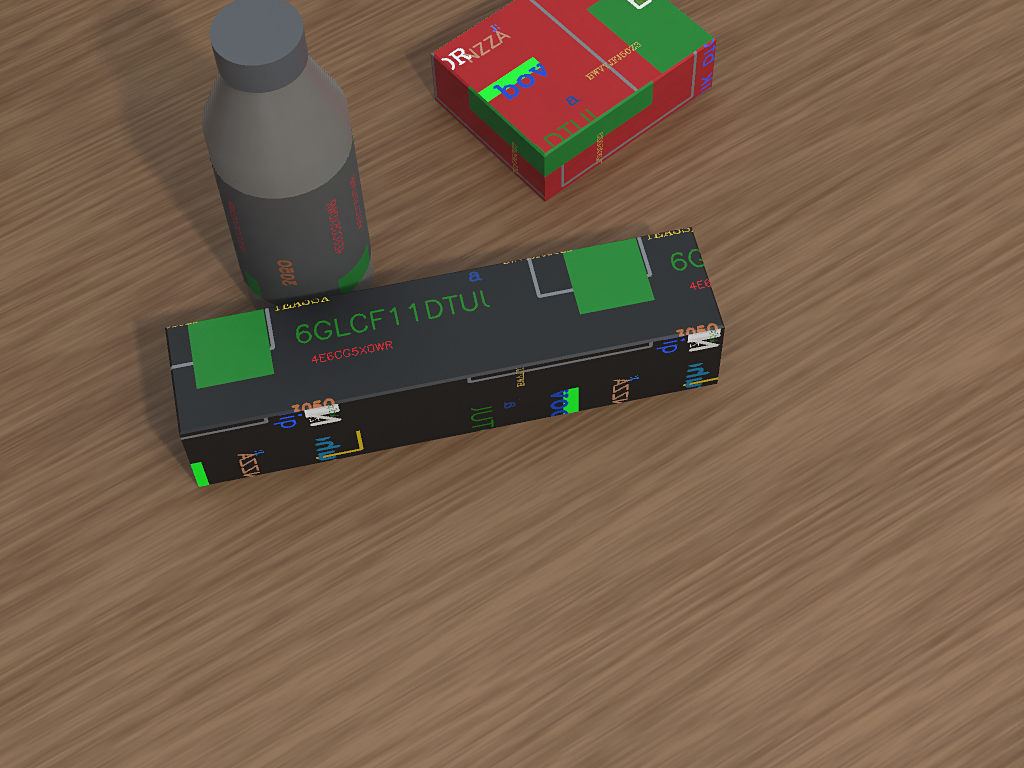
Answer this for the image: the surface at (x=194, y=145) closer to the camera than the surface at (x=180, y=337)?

No.

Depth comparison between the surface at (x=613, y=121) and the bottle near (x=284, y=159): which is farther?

surface at (x=613, y=121)

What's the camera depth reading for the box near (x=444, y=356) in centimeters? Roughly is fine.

62

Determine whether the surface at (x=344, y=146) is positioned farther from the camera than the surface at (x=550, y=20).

No.

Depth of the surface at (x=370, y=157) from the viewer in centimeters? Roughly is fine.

72

